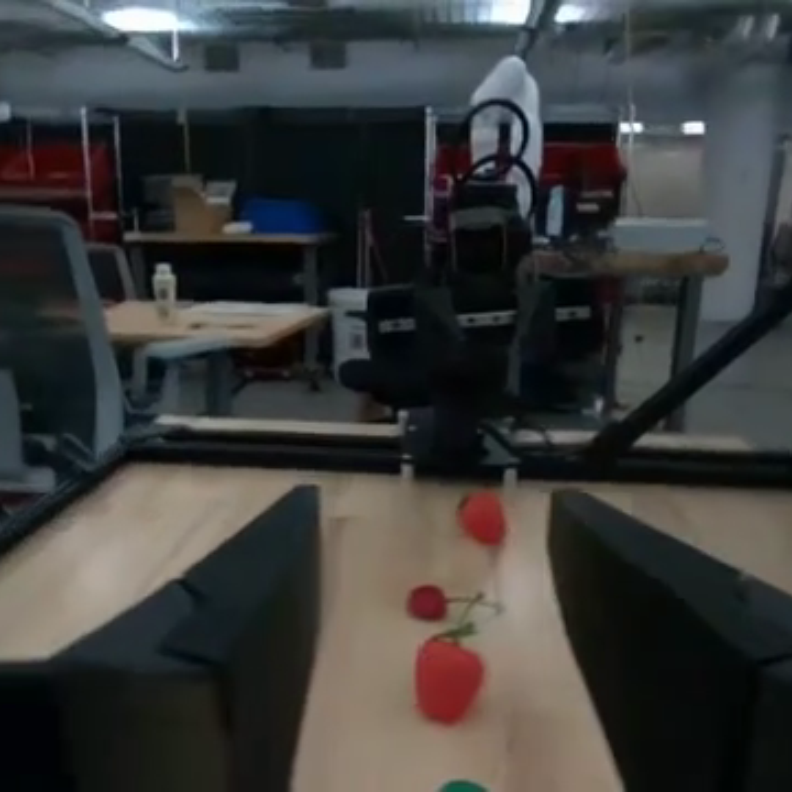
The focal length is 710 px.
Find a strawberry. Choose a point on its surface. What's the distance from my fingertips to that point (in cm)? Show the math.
Where the fingertips would meet: pixel (438, 526), depth ≈ 11.0 cm
Strawberry: pixel (447, 663), depth ≈ 39.2 cm
Ahead = object depth − fingertip depth = 39.2 − 11.0 = 28.2 cm
Right of the fingertips ≈ 3.1 cm
Down from the fingertips ≈ 12.5 cm
Straight-line distance = √(ahead² + right² + down²) = √(28.2² + 3.1² + 12.5²) = 31.0 cm
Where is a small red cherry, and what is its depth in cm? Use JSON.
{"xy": [427, 603], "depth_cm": 49.1}
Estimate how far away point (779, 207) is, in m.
4.484
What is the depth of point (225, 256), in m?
4.563
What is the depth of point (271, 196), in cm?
455.6
